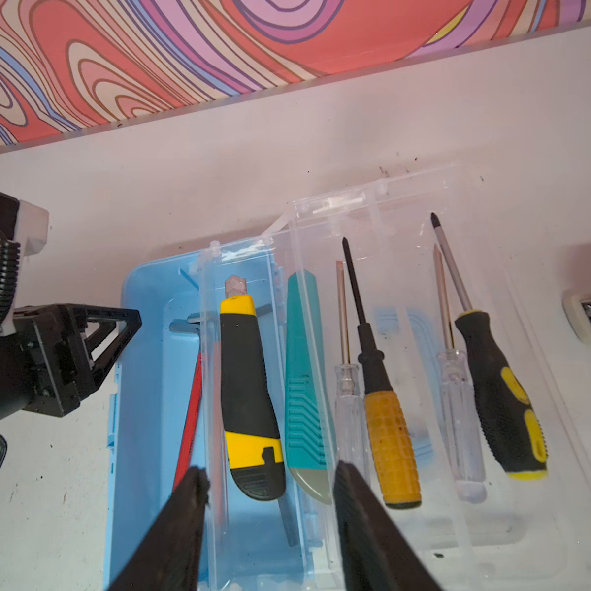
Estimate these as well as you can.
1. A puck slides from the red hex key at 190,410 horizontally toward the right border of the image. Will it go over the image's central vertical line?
yes
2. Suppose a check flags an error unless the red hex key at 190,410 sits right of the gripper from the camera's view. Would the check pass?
no
